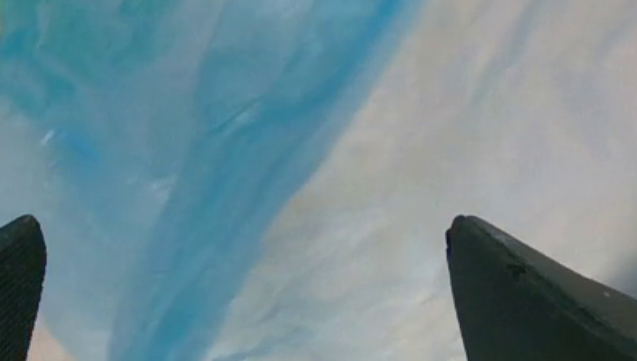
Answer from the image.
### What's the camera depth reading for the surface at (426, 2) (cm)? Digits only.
48.7

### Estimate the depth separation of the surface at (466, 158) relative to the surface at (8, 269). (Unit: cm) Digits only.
35.6

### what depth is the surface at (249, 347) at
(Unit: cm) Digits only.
43.5

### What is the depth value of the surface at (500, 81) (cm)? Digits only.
49.0

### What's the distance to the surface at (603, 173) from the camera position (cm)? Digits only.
49.6

